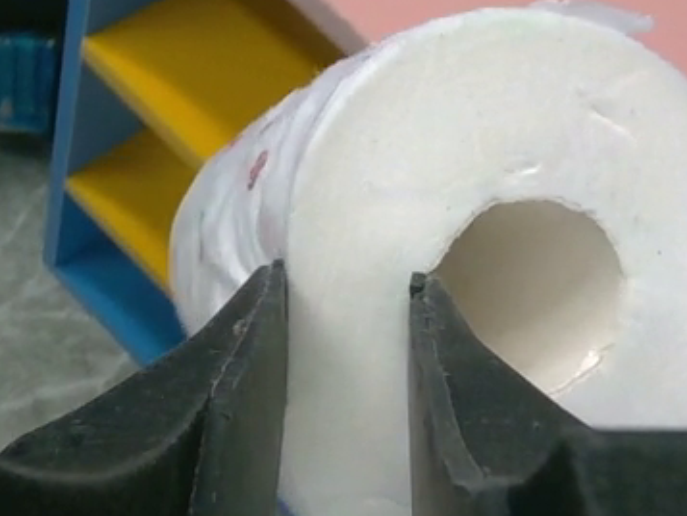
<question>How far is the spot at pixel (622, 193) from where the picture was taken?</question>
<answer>153 mm, roughly.</answer>
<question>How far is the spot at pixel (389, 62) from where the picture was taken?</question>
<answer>139 mm, roughly.</answer>
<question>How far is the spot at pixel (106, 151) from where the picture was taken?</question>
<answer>519 mm, roughly.</answer>
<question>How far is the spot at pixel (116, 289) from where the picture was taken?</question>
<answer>624 mm, roughly.</answer>
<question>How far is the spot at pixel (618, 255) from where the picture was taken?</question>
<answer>158 mm, roughly.</answer>
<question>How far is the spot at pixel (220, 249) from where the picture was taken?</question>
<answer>169 mm, roughly.</answer>
